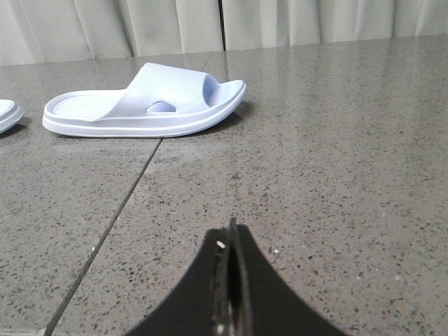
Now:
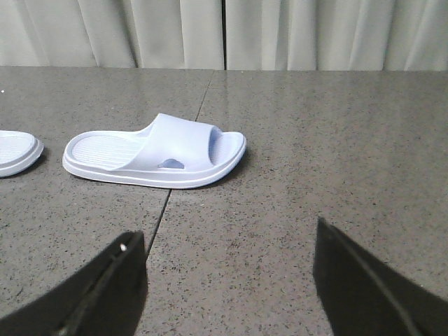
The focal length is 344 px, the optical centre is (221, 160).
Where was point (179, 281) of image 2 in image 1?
[168, 213]
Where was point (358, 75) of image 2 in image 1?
[366, 43]
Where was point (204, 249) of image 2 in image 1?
[198, 184]
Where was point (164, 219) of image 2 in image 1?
[153, 162]
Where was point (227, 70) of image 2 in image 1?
[226, 51]
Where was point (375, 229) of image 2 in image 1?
[407, 152]
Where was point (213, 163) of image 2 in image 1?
[210, 105]
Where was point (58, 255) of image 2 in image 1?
[25, 200]
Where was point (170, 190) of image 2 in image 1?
[161, 138]
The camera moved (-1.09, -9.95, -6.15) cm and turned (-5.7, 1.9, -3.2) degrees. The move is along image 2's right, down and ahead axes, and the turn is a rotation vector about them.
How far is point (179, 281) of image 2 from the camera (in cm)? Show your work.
In image 1: (168, 213)
Lens distortion: small
Without the rotation = (168, 213) rotated by (5.7, -1.9, 3.2) degrees = (155, 175)
Shift in y = 175 - 281 = -106 px
Pixels from centre = 175 - 160 = 15 px
Depth = (focal length * move down - pixels from centre * move ahead) / shift = (344 * (-9.95) - 15 * (-6.15)) / (-106) = (-3422.8 - (-92.25)) / (-106) = -3330.55 / (-106) = 31.4 cm
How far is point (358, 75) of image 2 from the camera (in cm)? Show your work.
In image 1: (366, 43)
Lens distortion: small
Without the rotation = (366, 43) rotated by (5.7, -1.9, 3.2) degrees = (365, 14)
Shift in y = 14 - 75 = -61 px
Pixels from centre = 14 - 160 = -146 px
Depth = (focal length * move down - pixels from centre * move ahead) / shift = (344 * (-9.95) - (-146) * (-6.15)) / (-61) = (-3422.8 - 897.9) / (-61) = -4320.7 / (-61) = 70.8 cm
